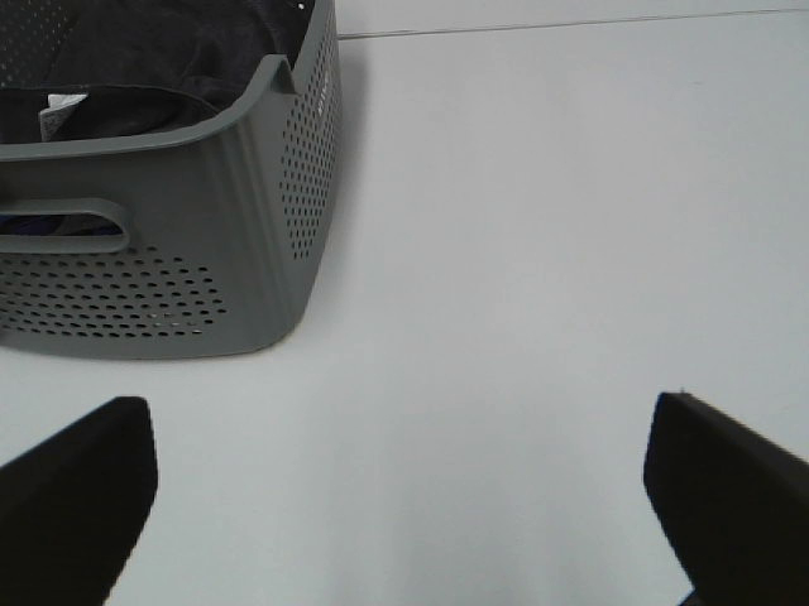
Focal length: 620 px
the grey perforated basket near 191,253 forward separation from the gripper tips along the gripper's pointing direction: 21.7 cm
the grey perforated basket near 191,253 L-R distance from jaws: left by 10.9 cm
